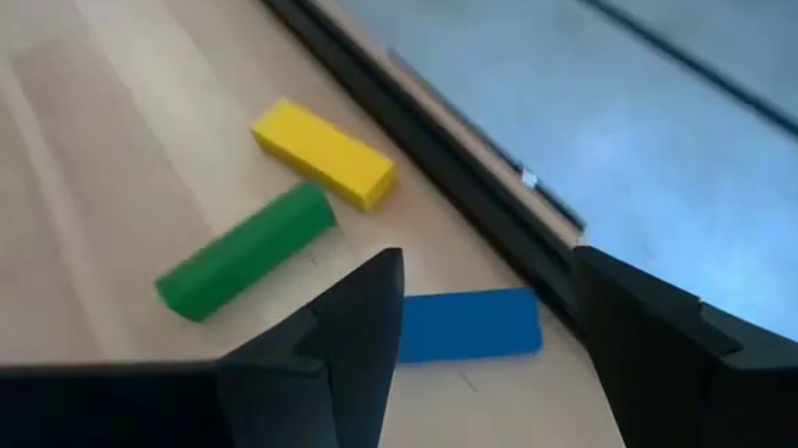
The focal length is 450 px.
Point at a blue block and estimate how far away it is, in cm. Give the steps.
Position in the image: (465, 326)
Edges: (467, 293), (471, 358)
Size in the image = √((471 - 467)² + (358 - 293)²) = 65 px
True size ≈ 2.6 cm
Distance = focal length · true size / size in the image = 450 · 2.6 / 65 = 18.0 cm
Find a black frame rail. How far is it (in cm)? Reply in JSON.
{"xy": [458, 169], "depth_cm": 22.6}
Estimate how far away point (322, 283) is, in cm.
21.0
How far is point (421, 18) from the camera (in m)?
1.61
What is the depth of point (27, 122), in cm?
26.2
